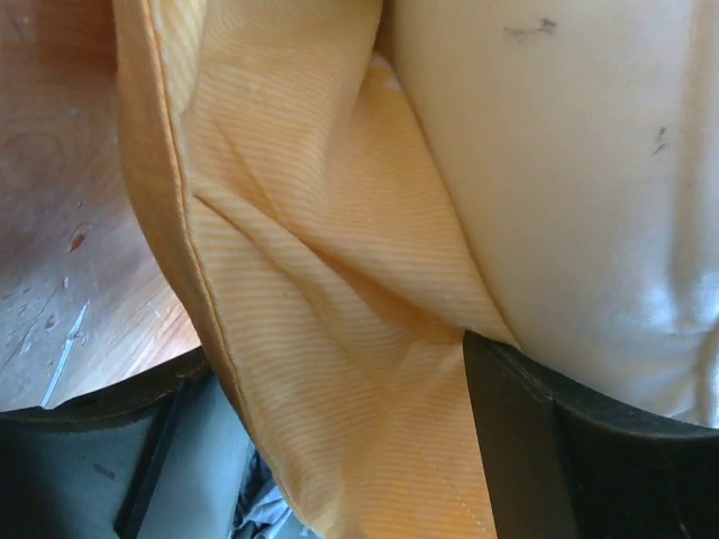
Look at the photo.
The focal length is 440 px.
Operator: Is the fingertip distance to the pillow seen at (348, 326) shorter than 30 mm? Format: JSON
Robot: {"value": false}
